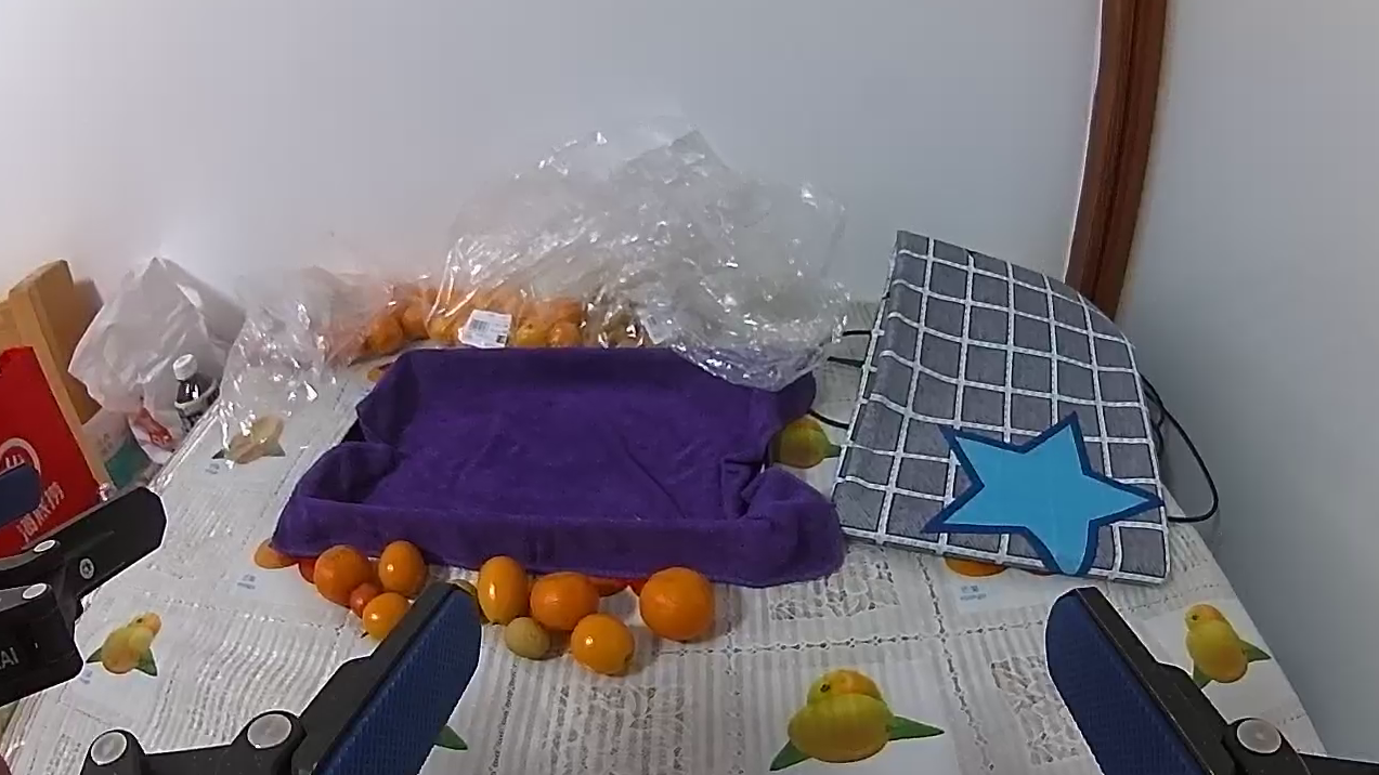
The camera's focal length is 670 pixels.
[request] Can I get the width of the biggest orange @ (675, 601)?
1) 41 mm
2) 25 mm
[reply] 1
[request] For this photo, is the biggest orange @ (675, 601) or the blue star closer to the camera?
1) the blue star
2) the biggest orange
[reply] 2
[request] I'd like the distance from the camera to the purple towel @ (621, 464).
1) 276 mm
2) 482 mm
3) 159 mm
[reply] 2
